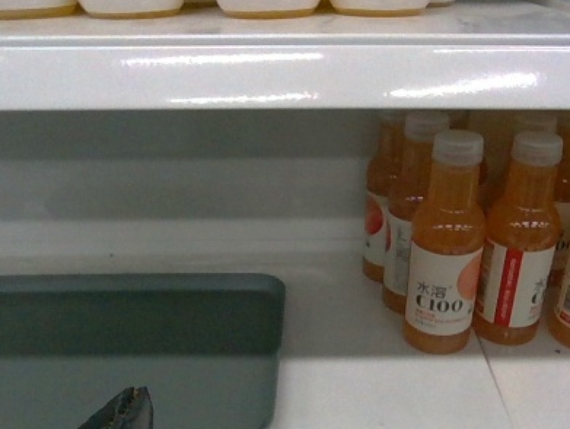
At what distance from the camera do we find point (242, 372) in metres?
0.50

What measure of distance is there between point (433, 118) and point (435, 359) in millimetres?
215

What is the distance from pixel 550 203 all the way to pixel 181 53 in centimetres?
35.0

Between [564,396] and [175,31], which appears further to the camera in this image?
[564,396]

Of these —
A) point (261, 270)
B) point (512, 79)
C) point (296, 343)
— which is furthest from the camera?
point (261, 270)

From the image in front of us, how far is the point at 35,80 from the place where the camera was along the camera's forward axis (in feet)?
0.95

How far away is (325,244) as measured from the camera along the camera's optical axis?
2.246 feet

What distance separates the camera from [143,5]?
0.34 meters

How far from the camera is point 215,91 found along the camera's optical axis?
28.8 centimetres

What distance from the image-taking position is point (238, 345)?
53.5 cm

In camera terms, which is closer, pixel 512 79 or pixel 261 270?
pixel 512 79

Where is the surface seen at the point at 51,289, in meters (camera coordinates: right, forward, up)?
(-0.249, 0.637, -0.082)

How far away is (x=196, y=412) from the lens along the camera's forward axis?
45.3cm

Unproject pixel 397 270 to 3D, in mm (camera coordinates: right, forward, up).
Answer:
(109, 561, -55)

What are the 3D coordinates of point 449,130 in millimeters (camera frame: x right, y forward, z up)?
(135, 478, 68)

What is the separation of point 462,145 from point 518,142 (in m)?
0.06

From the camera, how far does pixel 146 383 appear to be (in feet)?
1.61

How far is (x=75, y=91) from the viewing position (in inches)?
11.42

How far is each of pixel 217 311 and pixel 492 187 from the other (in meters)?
0.29

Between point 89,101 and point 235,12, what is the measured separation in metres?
0.10

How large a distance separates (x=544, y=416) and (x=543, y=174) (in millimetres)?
199

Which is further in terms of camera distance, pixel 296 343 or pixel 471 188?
pixel 296 343

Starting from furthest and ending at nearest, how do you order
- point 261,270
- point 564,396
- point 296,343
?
point 261,270, point 296,343, point 564,396
